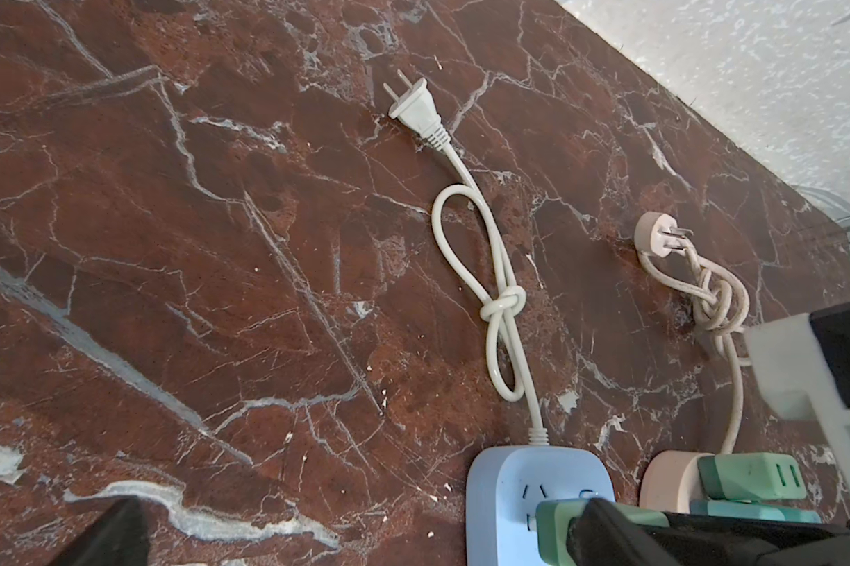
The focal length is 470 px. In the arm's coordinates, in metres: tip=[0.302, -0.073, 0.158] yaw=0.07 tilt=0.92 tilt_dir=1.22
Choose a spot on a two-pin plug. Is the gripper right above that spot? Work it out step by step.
Two-pin plug: pixel (413, 109)
Where the gripper would land: (209, 483)
Offset right in the picture ≈ 0.108 m
Offset up in the picture ≈ 0.214 m
Picture right, in the arm's axes = (cos(yaw), sin(yaw)) = (cos(0.07), sin(0.07)) = (0.998, 0.070)
Picture up, in the arm's axes = (-sin(yaw), cos(yaw)) = (-0.070, 0.998)
Move = offset right × picture right + offset up × picture up = 0.108 × (0.998, 0.070) + 0.214 × (-0.070, 0.998) = (0.093, 0.221) m
Target = tip + move = (0.302, -0.073) + (0.093, 0.221) = (0.395, 0.148) m
Length of the move = √(0.093² + 0.221²) = 0.240 m
Lined up (within 0.02 m)? 0.240 ≥ 0.02, so no
